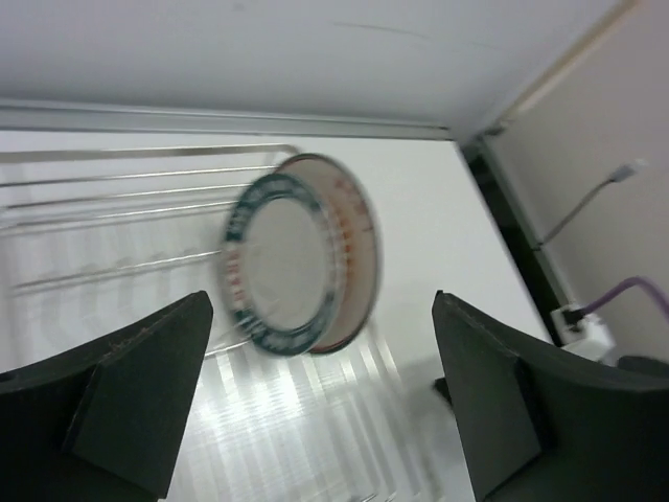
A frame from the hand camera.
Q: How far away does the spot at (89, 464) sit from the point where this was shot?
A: Estimated at 77 mm.
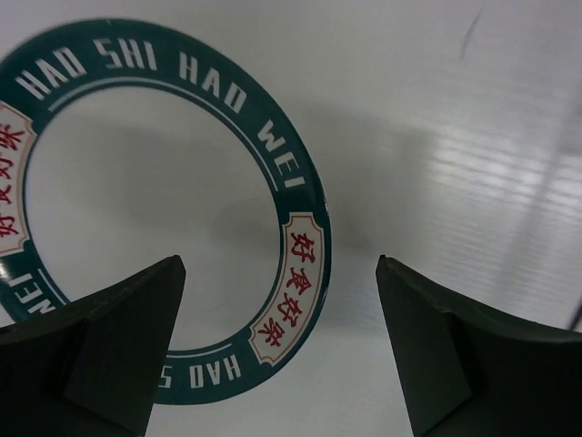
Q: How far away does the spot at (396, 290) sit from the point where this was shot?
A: Estimated at 121 mm.
